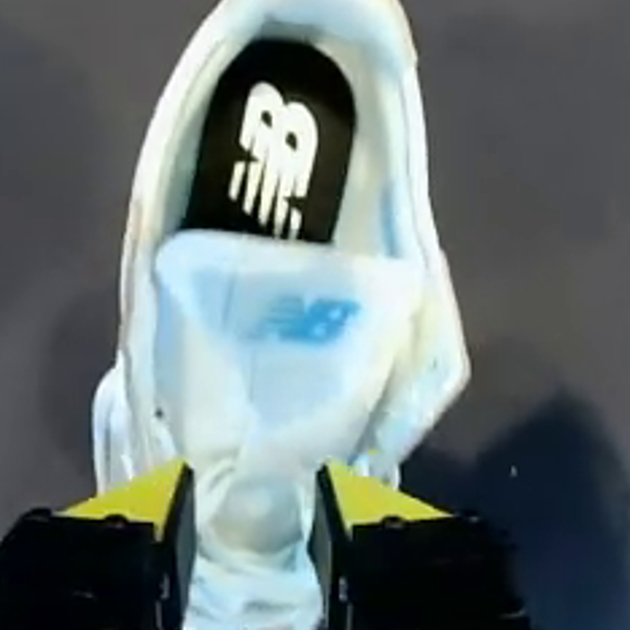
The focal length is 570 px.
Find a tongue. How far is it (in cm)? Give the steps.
Location: (281, 335)
Opposite edges: (157, 344), (389, 376)
Size in pixels = √((389 - 157)² + (376 - 344)²) = 234 px
Real size ≈ 6.4 cm
Distance from the camera = focal length · real size / size in pixels = 570 · 6.4 / 234 = 15.6 cm
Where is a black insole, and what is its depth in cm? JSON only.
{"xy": [257, 152], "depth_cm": 22.3}
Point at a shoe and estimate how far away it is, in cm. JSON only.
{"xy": [267, 214], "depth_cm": 22.6}
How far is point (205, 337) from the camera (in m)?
0.152
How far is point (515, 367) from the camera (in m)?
0.257
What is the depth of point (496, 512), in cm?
25.6
